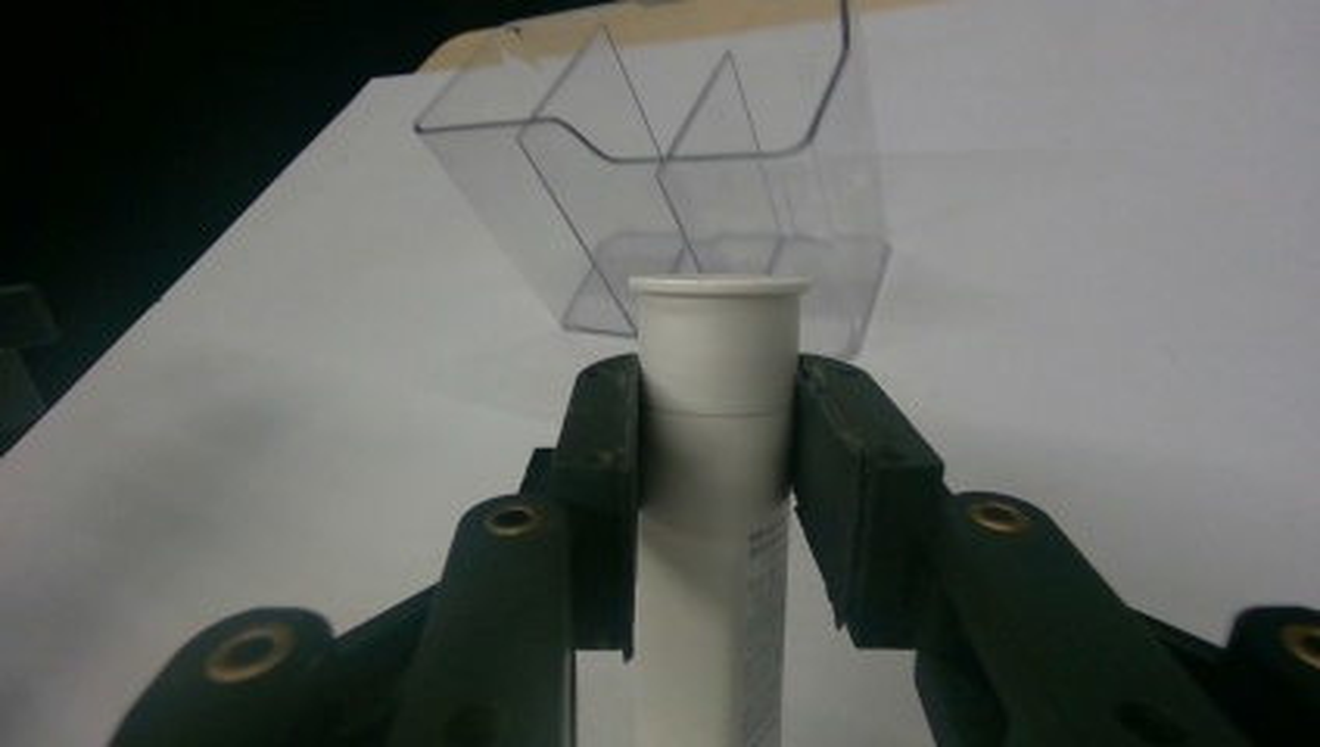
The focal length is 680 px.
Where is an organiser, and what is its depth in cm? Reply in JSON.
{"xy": [652, 182], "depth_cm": 18.3}
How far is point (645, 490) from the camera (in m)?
0.093
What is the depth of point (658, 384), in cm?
9.0
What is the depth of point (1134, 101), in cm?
24.5
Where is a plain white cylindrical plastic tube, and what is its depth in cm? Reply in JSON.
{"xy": [717, 319], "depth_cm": 8.6}
